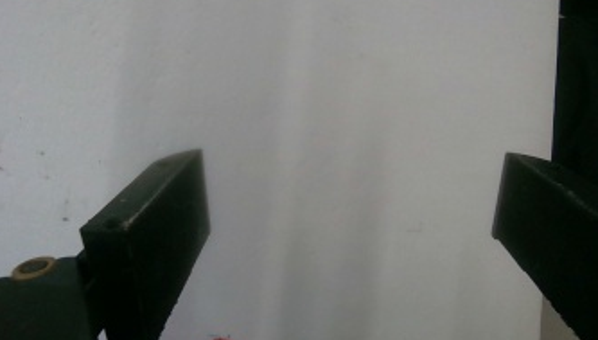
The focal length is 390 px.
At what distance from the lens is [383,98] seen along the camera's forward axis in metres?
0.175

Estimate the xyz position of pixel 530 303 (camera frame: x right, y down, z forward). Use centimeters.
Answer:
(10.7, 6.2, 17.7)

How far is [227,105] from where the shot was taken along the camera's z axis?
178mm

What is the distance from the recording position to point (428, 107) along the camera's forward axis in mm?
175

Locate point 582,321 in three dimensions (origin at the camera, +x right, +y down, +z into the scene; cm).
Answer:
(5.4, 2.9, 7.3)

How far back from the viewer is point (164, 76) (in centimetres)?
17.8

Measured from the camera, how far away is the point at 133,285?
71mm

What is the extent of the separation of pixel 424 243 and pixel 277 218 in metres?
0.068

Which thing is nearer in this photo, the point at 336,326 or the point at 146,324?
the point at 146,324

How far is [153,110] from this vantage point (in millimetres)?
179

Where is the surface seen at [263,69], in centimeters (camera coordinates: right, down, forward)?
(-1.6, -4.6, 17.7)

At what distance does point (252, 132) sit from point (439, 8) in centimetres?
10.2

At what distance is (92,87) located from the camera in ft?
0.590

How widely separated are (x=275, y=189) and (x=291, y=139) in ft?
0.079

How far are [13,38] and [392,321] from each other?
21.7 cm

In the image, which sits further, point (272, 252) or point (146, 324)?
point (272, 252)

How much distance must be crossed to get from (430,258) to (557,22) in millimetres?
123

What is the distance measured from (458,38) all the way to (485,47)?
13 mm

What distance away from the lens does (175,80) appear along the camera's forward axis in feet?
0.585

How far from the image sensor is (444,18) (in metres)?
0.173

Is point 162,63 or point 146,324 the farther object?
point 162,63
